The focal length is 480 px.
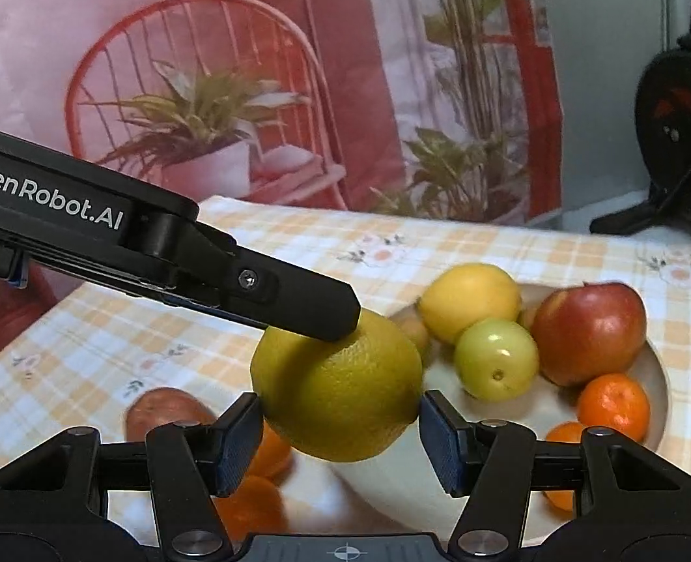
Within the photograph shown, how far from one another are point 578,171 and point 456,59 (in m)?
0.728

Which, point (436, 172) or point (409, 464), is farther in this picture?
point (436, 172)

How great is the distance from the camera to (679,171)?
1060 mm

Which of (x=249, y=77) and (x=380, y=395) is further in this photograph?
(x=249, y=77)

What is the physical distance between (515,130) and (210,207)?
23.71 inches

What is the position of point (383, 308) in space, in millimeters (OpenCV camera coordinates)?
(29, 21, 379)

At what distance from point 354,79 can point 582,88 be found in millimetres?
830

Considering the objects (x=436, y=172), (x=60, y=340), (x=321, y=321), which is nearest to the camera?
(x=321, y=321)

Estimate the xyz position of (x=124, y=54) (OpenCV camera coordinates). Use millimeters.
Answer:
(-316, -326, 593)

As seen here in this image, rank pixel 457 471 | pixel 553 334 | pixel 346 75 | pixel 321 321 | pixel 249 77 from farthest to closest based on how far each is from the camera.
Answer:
1. pixel 346 75
2. pixel 249 77
3. pixel 553 334
4. pixel 321 321
5. pixel 457 471

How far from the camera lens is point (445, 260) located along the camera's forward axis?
0.419 metres

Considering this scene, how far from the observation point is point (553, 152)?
37.20 inches

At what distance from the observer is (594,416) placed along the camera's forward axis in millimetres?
210

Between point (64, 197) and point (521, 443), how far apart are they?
102 mm

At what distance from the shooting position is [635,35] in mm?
1133

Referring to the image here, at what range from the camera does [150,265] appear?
9.3 centimetres

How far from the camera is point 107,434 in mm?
318

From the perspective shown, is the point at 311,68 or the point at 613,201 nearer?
the point at 311,68

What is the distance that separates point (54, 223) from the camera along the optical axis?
83 millimetres

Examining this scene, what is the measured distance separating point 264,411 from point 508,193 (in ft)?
2.982

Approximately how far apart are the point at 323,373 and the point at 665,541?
0.323ft

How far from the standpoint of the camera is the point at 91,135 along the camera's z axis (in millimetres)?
626

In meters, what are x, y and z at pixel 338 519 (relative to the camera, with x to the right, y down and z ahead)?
(-0.003, 0.123, 0.229)
